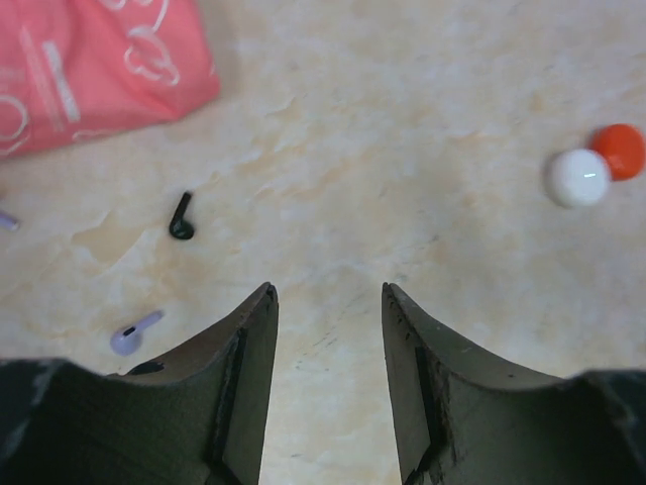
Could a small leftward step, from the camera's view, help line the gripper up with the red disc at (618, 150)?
no

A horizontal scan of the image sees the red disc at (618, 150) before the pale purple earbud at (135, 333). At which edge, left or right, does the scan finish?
left

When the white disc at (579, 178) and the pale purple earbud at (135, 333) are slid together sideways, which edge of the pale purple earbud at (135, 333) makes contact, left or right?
right

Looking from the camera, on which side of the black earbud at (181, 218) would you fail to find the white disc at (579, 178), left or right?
left

